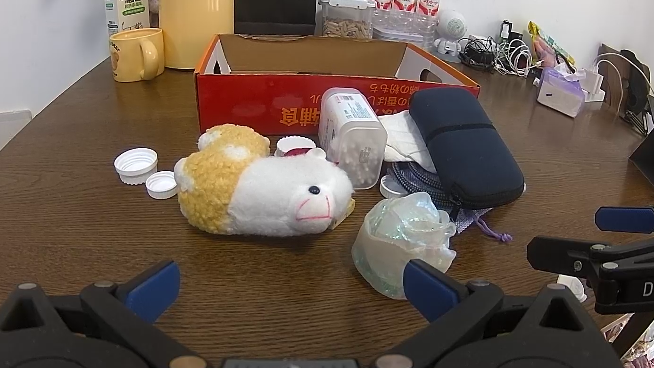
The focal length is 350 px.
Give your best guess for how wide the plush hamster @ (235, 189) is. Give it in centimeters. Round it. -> 12 centimeters
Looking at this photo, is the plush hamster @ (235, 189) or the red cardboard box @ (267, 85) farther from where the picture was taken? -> The red cardboard box
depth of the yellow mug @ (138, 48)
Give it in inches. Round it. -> 20 inches
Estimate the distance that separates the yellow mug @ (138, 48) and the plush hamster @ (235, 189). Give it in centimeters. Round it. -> 42 centimeters
